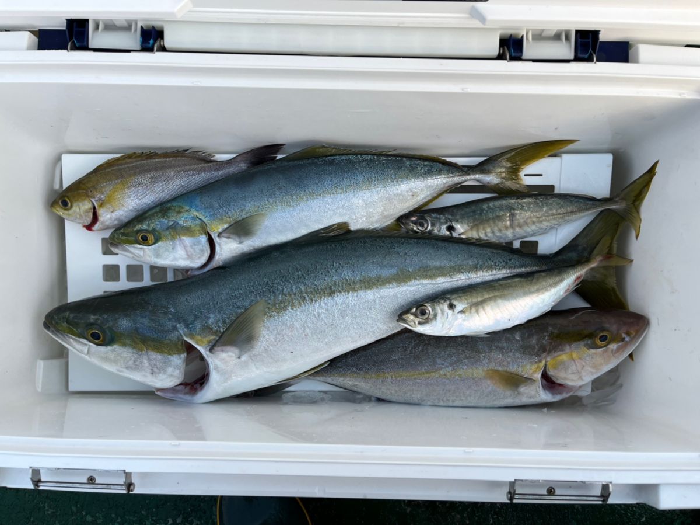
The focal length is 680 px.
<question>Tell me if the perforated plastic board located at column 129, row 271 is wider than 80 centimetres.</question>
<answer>Nope.</answer>
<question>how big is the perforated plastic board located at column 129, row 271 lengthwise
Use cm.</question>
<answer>72.7</answer>
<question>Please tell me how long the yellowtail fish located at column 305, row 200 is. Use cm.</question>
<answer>56.3</answer>
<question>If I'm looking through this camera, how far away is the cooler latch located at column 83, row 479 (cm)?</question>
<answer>70.0</answer>
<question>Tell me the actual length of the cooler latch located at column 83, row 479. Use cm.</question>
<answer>10.8</answer>
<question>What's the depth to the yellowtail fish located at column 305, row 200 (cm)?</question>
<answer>82.1</answer>
